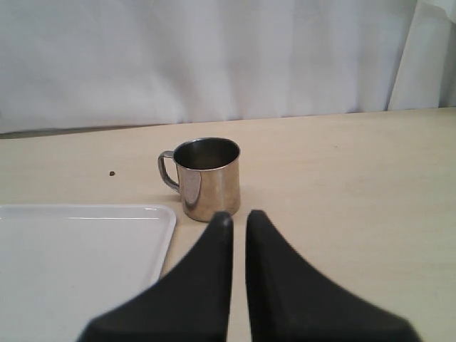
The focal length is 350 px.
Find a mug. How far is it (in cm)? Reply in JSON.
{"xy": [206, 162], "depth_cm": 46.7}
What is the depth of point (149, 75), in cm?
64.7
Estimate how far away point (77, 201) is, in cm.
48.7
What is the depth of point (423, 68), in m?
0.67
